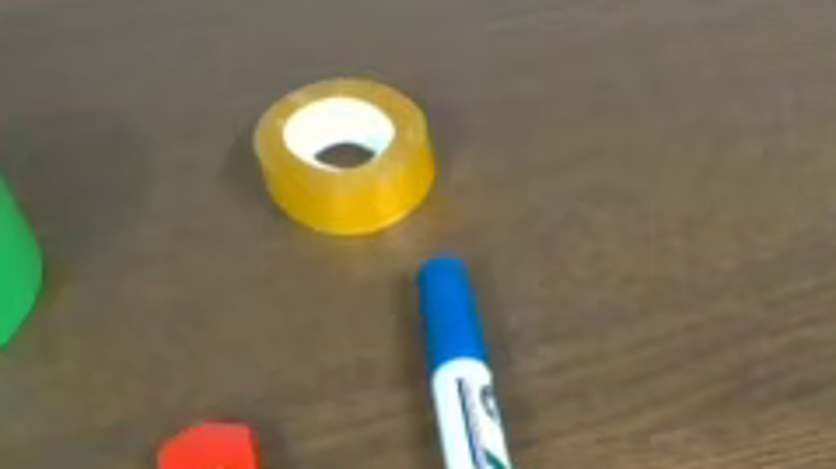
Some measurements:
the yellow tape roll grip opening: 56 mm
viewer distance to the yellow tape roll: 372 mm
